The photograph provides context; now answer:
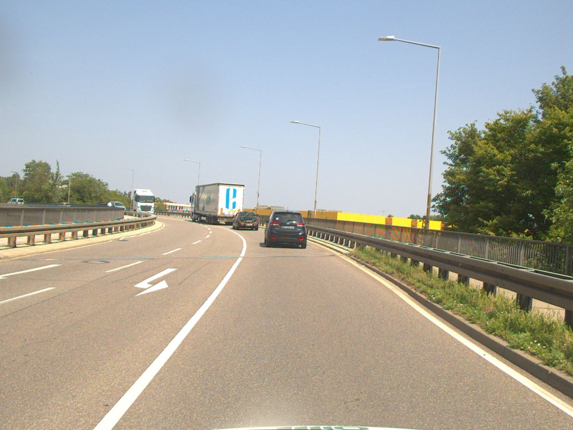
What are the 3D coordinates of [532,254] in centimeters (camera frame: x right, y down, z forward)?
(608, 93, 1423)

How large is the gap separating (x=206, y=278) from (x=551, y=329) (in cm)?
829

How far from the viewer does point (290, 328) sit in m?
7.80

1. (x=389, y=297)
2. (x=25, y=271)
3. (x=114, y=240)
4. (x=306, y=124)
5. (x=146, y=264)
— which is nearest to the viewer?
(x=389, y=297)

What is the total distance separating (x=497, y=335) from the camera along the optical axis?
6.92 metres

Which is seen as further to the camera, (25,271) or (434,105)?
(434,105)

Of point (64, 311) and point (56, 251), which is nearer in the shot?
point (64, 311)

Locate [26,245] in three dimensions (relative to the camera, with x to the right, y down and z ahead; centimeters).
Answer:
(-892, 98, 1995)

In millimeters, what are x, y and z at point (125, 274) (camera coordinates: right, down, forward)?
(-3851, 1351, 13852)

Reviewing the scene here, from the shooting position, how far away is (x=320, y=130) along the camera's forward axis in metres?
49.5

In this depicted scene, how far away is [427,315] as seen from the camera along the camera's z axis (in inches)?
354

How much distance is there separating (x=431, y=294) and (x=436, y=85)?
641 inches

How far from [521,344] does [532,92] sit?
18.3 metres

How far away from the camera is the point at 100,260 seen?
1717cm

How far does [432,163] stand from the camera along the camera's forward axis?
24.6m

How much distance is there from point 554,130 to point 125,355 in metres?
17.4

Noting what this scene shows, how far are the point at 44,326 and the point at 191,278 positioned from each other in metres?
5.76

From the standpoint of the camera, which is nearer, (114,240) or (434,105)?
(434,105)

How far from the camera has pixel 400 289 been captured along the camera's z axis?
11992mm

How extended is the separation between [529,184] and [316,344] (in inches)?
655

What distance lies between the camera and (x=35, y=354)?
6.08 m

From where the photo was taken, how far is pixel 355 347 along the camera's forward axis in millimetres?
6743

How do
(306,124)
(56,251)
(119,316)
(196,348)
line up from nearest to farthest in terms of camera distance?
(196,348) < (119,316) < (56,251) < (306,124)
